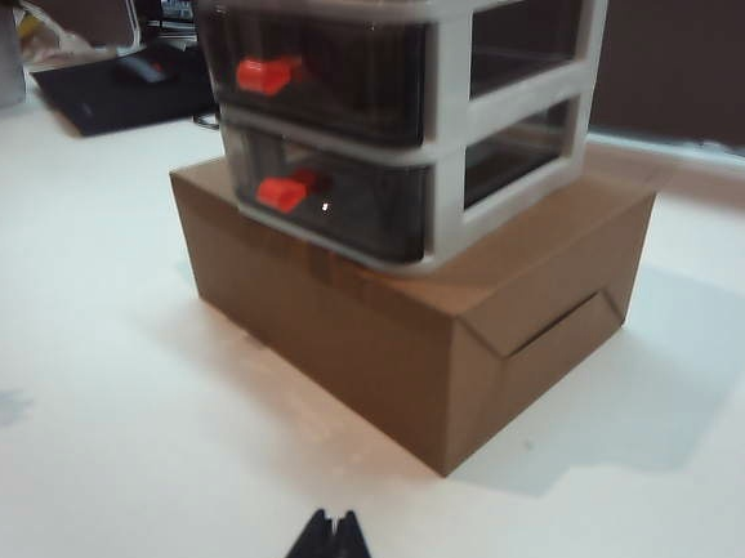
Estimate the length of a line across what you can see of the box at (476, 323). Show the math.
Physical size ≈ 25.2 cm
Endpoints: (223, 312), (615, 329)
Apparent size = √((615 − 223)² + (329 − 312)²) = 392 px
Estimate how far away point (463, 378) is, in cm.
25.4
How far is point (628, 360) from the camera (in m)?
0.349
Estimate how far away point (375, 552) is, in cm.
24.7
